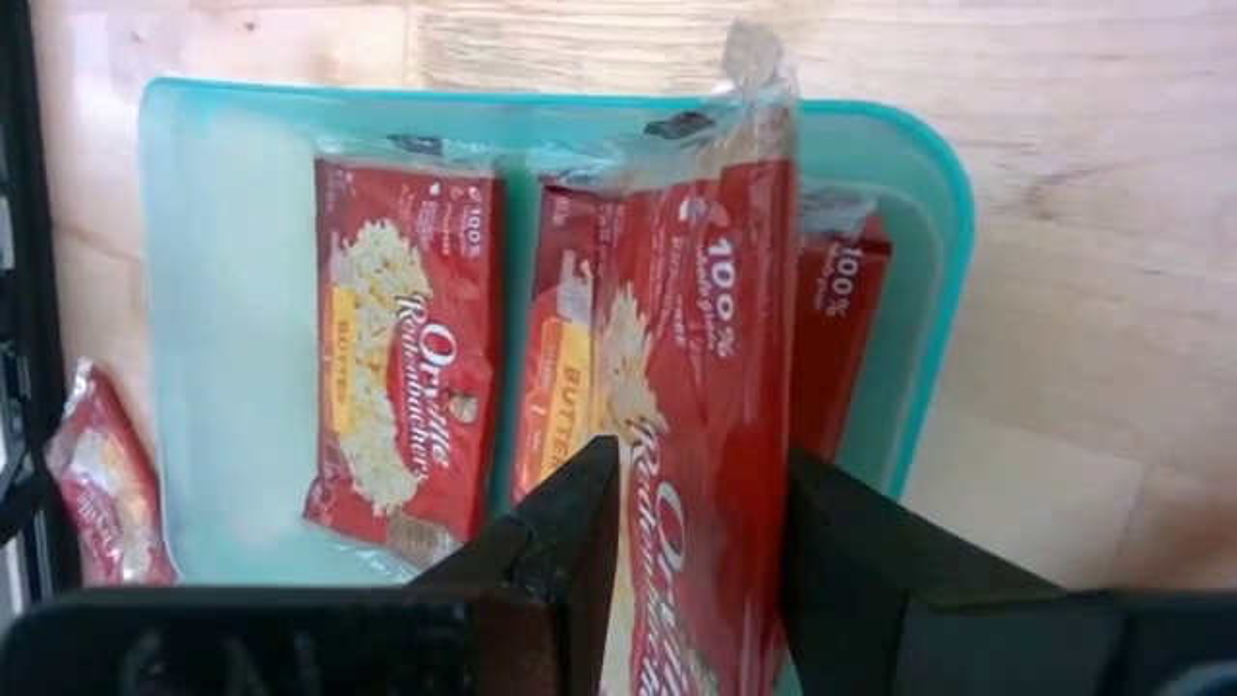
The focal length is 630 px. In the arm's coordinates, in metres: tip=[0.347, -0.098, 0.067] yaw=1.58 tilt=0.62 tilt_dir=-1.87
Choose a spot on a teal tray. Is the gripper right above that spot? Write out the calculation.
Teal tray: at (225, 155)
Where the gripper would land: (811, 382)
Error right in the picture: about -0.289 m
Error up in the picture: about 0.079 m
Picture right, in the arm's axes = (cos(yaw), sin(yaw)) = (cos(1.58), sin(1.58)) = (-0.009, 1.000)
Picture up, in the arm's axes = (-sin(yaw), cos(yaw)) = (-1.000, -0.009)
Move = error right * picture right + error up * picture up = -0.289 * (-0.009, 1.000) + 0.079 * (-1.000, -0.009) = (-0.076, -0.290) m
Goal = tip + move = (0.347, -0.098) + (-0.076, -0.290) = (0.271, -0.388) m
Length of the move = sqrt((-0.076)^2 + (-0.290)^2) = 0.300 m
Lined up (within 0.02 m)? 0.300 >= 0.02, so no
